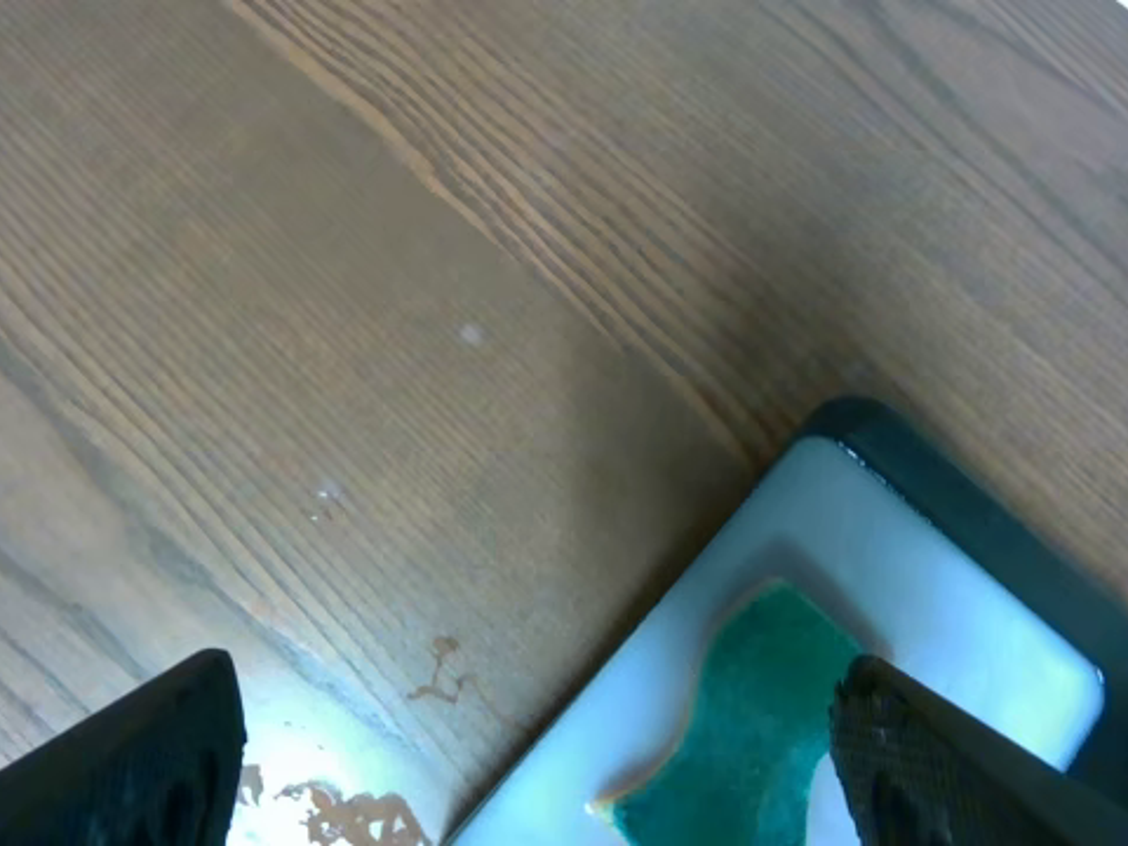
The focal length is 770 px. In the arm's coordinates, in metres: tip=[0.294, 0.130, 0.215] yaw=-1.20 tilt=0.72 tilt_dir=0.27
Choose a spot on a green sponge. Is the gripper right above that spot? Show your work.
Green sponge: pixel (724, 797)
Where the gripper would land: (483, 649)
Error right in the picture: about 0.088 m
Error up in the picture: about -0.050 m
Picture right, in the arm's axes = (cos(yaw), sin(yaw)) = (cos(-1.20), sin(-1.20)) = (0.362, -0.932)
Picture up, in the arm's axes = (-sin(yaw), cos(yaw)) = (0.932, 0.362)
Move = error right * picture right + error up * picture up = 0.088 * (0.362, -0.932) + (-0.050) * (0.932, 0.362) = (-0.015, -0.100) m
Goal = tip + move = (0.294, 0.130) + (-0.015, -0.100) = (0.279, 0.030) m
Distance to move = sqrt((-0.015)^2 + (-0.100)^2) = 0.101 m
Lined up (within 0.02 m)? 0.101 >= 0.02, so no
